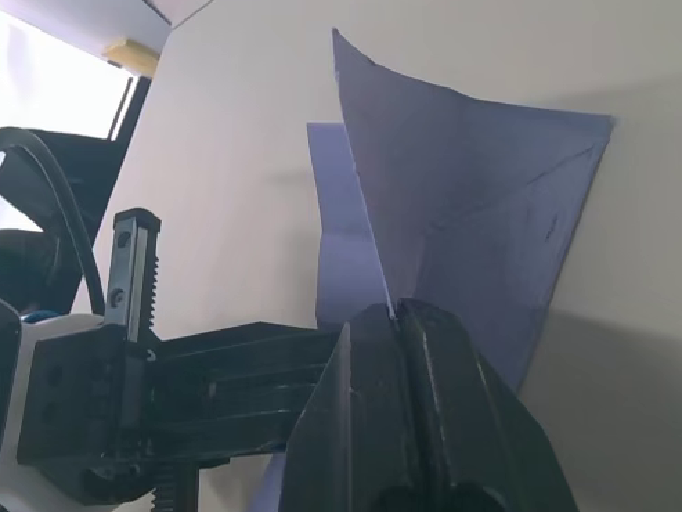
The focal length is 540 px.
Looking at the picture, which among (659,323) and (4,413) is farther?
(4,413)

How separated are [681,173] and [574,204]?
2.1cm

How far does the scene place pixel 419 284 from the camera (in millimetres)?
114

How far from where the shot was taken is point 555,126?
4.79 inches

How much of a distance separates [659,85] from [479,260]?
0.052 metres

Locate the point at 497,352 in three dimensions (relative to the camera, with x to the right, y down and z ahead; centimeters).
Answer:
(3.4, 2.1, 11.6)

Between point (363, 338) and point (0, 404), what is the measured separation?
109 mm

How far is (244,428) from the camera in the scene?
0.439ft

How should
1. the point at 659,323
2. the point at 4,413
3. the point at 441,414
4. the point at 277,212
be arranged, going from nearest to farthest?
1. the point at 441,414
2. the point at 659,323
3. the point at 4,413
4. the point at 277,212

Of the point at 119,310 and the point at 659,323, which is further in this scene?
the point at 119,310

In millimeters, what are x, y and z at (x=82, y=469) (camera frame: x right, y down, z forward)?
(-68, 56, 141)

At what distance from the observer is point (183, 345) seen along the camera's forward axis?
15.0 cm

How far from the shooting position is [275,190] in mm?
253

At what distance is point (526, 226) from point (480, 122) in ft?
0.088

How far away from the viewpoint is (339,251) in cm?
15.5

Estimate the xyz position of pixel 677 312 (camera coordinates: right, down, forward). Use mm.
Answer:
(60, 10, 94)

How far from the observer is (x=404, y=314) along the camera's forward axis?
8.9cm

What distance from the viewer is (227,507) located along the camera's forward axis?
0.189m

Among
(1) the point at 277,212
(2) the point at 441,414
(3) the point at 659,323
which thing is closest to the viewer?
(2) the point at 441,414

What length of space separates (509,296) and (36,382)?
122mm

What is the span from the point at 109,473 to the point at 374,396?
0.368 feet

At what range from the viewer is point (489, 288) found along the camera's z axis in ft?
0.389

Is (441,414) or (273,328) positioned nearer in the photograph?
(441,414)
